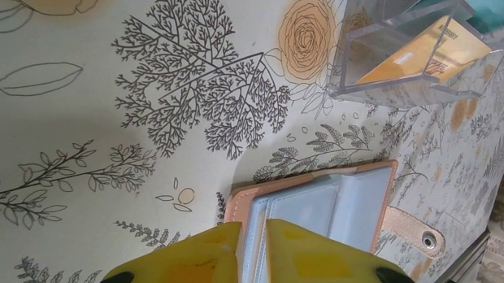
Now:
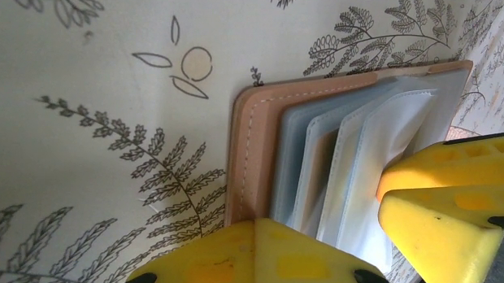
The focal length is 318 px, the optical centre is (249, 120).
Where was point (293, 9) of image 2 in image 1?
[240, 159]
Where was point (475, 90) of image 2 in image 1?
[412, 172]
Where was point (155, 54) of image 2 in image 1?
[166, 195]
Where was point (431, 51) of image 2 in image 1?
[354, 156]
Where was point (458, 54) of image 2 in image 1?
[383, 152]
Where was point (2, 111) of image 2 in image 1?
[101, 229]
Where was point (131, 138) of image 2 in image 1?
[152, 235]
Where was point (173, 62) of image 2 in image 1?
[174, 197]
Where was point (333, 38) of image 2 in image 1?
[269, 167]
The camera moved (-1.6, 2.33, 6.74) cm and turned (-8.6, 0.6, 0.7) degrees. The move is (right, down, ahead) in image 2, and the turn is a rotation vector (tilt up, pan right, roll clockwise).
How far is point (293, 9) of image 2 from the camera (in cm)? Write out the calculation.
In image 1: (240, 159)
Lens distortion: small
Without the rotation = (240, 159) rotated by (8.6, -0.6, -0.7) degrees = (237, 111)
Disparity in y = 111 - 9 = 102 px
Pixels from centre = 111 - 120 = -9 px
Depth = (focal length · move down - pixels from centre · move ahead) / disparity = (318 · 2.33 - (-9) · 6.74) / 102 = (740.94 - (-60.66)) / 102 = 801.6 / 102 = 7.9 cm
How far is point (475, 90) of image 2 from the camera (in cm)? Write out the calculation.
In image 1: (412, 172)
Lens distortion: small
Without the rotation = (412, 172) rotated by (8.6, -0.6, -0.7) degrees = (406, 122)
Disparity in x = 406 - 475 = -69 px
Pixels from centre = 406 - 249 = 157 px
Depth = (focal length · move right - pixels from centre · move ahead) / disparity = (318 · (-1.6) - 157 · 6.74) / (-69) = (-508.8 - 1058.18) / (-69) = -1566.98 / (-69) = 22.7 cm
